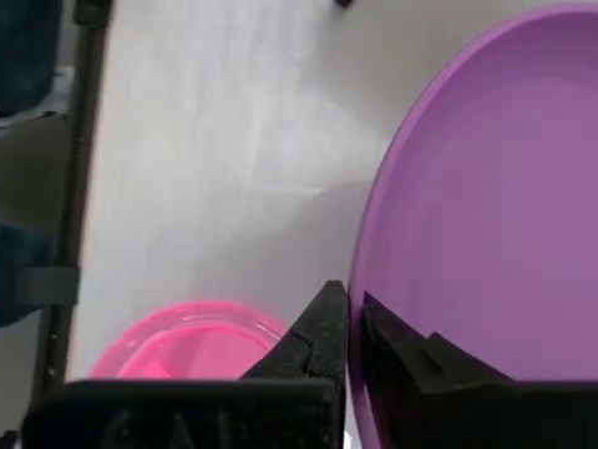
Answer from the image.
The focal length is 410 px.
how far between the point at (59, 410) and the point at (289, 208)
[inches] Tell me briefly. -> 10in
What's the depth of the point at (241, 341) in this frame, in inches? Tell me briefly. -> Around 11in.
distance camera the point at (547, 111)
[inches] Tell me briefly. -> Approximately 5in.
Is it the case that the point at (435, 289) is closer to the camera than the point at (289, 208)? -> Yep.
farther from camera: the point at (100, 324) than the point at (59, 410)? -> Yep.
